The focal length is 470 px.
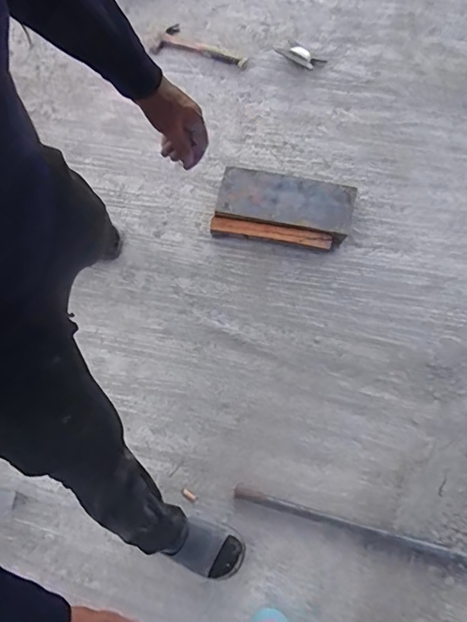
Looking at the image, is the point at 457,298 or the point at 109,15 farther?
the point at 457,298

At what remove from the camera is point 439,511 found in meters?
1.023

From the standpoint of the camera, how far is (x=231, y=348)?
3.799ft

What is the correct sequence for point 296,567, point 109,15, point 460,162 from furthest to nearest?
point 460,162, point 296,567, point 109,15

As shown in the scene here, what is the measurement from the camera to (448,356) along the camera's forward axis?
1.135 meters

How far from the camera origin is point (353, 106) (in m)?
1.348

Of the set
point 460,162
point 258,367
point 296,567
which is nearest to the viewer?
point 296,567

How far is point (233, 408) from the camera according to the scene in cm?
111.6

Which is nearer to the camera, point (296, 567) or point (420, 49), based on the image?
point (296, 567)

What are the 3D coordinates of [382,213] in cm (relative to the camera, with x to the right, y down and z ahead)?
(39.8, -26.0, 125.3)

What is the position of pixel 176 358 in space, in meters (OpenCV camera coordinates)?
(-0.141, 0.118, 1.156)

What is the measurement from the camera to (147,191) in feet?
4.246

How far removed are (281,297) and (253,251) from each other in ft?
0.476

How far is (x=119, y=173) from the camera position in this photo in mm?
1307

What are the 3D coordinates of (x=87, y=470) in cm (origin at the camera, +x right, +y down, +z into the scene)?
(-20.3, 22.3, 65.2)

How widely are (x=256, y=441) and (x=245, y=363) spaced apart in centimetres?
18.6

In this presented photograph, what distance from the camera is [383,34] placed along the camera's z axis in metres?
1.362

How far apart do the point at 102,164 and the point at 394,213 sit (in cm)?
81.5

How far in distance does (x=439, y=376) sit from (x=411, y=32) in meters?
1.000

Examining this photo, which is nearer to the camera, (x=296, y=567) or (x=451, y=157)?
(x=296, y=567)

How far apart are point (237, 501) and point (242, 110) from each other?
3.469 ft

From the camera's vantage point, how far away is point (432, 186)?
125.4cm

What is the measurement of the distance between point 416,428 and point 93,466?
0.758 m
